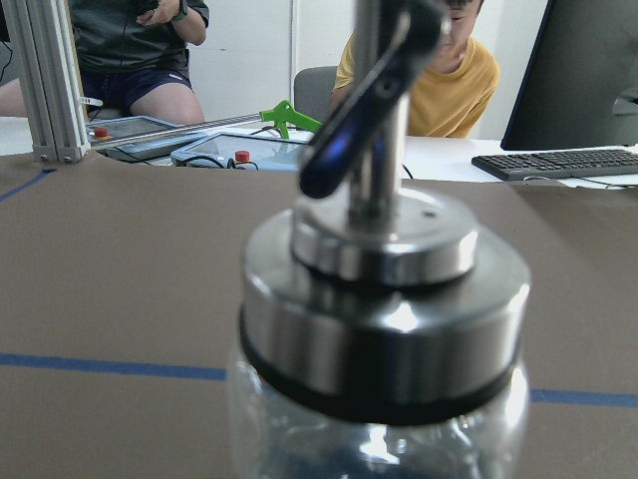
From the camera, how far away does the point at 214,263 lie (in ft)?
1.348

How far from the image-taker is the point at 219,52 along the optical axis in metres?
2.336

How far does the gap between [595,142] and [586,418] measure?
590 mm

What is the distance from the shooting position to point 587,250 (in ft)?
1.524

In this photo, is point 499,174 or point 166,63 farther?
point 166,63

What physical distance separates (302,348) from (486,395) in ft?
0.107

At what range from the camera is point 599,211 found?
0.565 m

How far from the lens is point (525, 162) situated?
3.416ft

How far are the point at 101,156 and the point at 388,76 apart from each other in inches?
26.00

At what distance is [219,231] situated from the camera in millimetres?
473

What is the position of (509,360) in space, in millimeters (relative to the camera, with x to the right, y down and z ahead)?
(33, 22, 81)

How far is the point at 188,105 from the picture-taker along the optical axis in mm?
1443

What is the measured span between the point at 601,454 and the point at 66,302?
0.363 meters

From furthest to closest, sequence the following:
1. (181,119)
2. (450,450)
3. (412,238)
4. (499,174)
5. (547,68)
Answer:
1. (181,119)
2. (499,174)
3. (547,68)
4. (450,450)
5. (412,238)

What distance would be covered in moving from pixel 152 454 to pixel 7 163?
1.877 feet

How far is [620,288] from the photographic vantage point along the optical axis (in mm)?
400

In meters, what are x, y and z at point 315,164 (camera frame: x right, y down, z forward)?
(-0.001, -0.012, 0.072)

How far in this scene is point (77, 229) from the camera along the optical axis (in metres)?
0.461

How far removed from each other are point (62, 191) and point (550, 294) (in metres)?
0.537

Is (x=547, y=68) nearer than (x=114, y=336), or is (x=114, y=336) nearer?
(x=114, y=336)

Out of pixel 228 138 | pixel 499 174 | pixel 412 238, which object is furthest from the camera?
pixel 228 138

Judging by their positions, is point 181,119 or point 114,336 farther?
point 181,119

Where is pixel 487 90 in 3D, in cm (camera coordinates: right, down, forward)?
(50.2, -44.2, 137.9)
